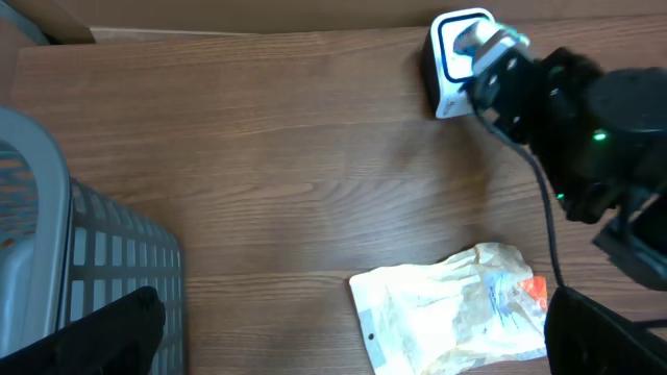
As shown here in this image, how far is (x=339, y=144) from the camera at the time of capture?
1.643 feet

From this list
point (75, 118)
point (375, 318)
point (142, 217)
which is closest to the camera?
point (142, 217)

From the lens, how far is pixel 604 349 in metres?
0.07

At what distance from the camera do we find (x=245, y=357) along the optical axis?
43.4 centimetres

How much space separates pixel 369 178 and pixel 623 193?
0.29 meters

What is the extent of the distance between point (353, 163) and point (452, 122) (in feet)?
0.53

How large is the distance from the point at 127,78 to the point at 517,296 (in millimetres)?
643

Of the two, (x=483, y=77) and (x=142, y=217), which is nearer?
(x=483, y=77)

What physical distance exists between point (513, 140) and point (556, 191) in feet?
0.26

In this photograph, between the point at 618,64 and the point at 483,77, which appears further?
the point at 618,64

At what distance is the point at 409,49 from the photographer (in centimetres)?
53.7

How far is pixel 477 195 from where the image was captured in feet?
1.57

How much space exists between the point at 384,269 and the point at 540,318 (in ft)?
0.64

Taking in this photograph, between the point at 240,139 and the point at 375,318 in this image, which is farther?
the point at 240,139

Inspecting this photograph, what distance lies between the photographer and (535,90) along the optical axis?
32.4cm

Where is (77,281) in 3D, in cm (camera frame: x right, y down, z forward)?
(-17.7, 6.4, 23.1)

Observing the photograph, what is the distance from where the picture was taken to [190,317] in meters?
0.45

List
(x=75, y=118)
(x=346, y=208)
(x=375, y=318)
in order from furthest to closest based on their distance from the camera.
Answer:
(x=75, y=118)
(x=346, y=208)
(x=375, y=318)

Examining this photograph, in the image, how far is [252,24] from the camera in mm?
564

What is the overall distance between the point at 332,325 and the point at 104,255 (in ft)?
0.92

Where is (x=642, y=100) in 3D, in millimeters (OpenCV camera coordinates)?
(208, -59, 226)

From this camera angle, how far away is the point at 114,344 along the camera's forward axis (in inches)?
3.17

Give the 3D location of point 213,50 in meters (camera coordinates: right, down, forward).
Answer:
(-0.196, -0.222, 0.542)
